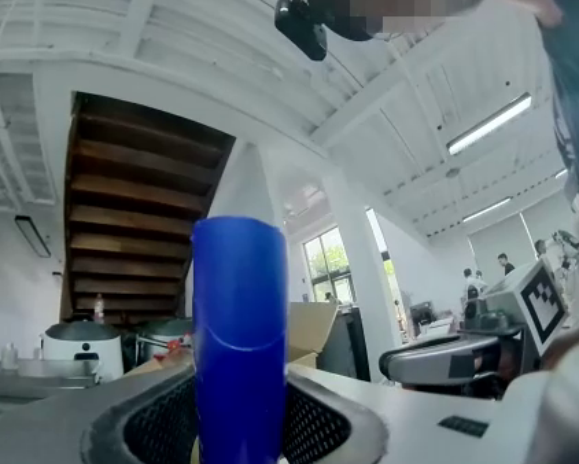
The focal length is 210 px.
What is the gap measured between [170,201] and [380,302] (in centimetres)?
194.3

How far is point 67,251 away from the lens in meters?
1.129

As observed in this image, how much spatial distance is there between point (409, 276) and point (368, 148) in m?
4.734

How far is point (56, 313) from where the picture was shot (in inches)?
82.26

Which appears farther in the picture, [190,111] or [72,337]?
[190,111]

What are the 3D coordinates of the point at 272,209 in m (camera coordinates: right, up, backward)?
(-0.112, 0.154, -1.407)

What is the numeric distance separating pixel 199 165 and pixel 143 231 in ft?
2.743

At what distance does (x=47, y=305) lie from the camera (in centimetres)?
195.3

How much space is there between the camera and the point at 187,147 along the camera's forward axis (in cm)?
149.8

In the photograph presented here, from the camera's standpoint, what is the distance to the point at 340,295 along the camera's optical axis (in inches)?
226.96

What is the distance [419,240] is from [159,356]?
5.621 metres

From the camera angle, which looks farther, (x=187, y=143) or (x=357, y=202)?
(x=357, y=202)

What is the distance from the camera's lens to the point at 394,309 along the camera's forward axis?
1.643m

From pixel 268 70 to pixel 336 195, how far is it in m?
1.215

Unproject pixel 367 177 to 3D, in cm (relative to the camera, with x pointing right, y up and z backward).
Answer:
(105.5, 73.4, -285.6)

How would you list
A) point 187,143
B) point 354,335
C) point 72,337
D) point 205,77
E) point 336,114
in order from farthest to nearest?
point 336,114 > point 354,335 > point 187,143 > point 205,77 > point 72,337

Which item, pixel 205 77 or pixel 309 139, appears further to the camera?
pixel 309 139

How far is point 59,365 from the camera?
41.9 cm

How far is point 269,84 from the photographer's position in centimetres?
146.7

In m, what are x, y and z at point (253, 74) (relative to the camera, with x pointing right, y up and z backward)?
(-0.202, 1.166, -1.362)

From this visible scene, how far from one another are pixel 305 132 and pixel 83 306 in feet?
9.703

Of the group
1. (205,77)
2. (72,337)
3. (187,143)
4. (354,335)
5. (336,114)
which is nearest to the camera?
(72,337)

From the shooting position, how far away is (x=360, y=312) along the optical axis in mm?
1702
